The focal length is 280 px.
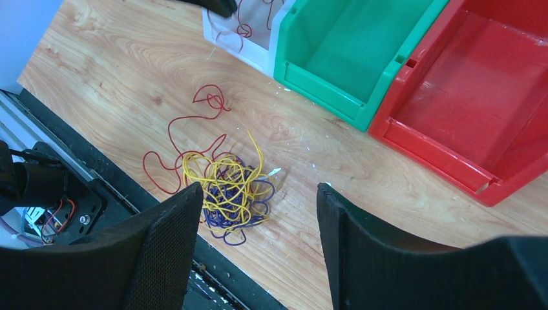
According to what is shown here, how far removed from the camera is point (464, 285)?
1.65 inches

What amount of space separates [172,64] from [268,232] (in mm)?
283

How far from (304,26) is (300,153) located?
0.446 ft

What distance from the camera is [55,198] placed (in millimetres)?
407

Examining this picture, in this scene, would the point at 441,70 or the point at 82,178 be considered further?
the point at 82,178

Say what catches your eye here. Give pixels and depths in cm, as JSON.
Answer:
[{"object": "red bin", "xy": [490, 97], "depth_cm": 26.9}, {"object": "table", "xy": [116, 57], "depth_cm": 45.8}]

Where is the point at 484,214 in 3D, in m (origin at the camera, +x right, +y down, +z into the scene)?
(0.196, 0.057, 0.254)

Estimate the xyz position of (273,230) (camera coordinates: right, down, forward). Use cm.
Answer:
(0.2, 8.8, 31.7)

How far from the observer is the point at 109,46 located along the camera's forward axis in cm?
47.0

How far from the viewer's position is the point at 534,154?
201 mm

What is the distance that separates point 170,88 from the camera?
1.334 ft

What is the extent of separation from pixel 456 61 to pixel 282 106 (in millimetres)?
191

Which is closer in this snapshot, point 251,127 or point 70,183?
point 251,127

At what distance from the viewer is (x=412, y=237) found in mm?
78

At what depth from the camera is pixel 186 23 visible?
420mm

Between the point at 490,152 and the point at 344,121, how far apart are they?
0.141 meters

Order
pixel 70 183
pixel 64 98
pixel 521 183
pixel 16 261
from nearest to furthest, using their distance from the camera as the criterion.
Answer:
pixel 16 261
pixel 521 183
pixel 70 183
pixel 64 98

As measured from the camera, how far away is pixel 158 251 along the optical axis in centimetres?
8.9
